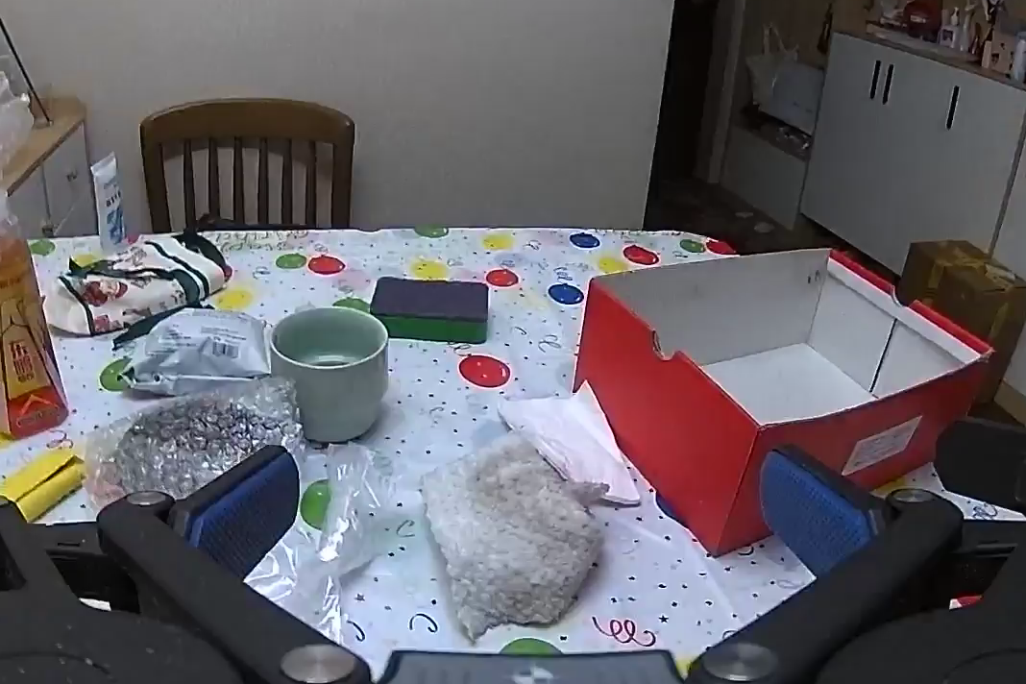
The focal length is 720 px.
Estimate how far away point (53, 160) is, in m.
1.005
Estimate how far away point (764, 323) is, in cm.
64.1
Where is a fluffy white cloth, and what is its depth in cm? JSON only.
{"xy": [519, 539], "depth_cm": 38.2}
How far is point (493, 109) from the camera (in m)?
1.476
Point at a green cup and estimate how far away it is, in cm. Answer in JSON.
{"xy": [337, 392], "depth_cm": 46.0}
